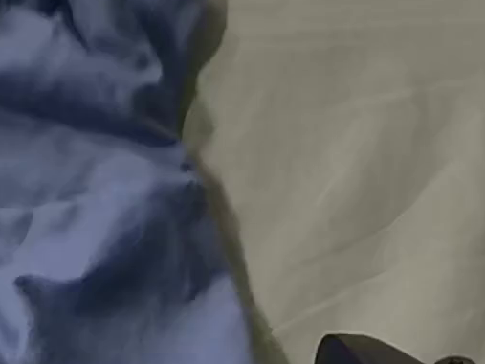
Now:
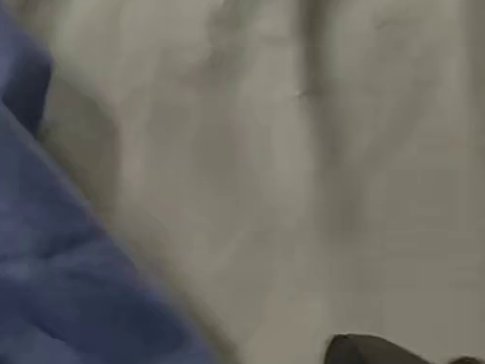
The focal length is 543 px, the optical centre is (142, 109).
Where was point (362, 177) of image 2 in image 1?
out of view
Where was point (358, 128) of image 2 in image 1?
out of view
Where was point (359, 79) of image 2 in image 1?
out of view
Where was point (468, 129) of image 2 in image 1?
out of view
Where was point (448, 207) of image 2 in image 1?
out of view
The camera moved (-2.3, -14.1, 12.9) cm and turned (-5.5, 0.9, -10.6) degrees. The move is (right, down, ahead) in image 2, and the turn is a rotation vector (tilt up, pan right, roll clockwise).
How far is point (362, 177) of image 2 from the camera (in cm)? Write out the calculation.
Match in image 1: out of view, so can't triangulate
Depth by eye ≈ 14.4 cm
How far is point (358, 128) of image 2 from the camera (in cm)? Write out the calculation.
Match in image 1: out of view, so can't triangulate
Depth by eye ≈ 15.2 cm
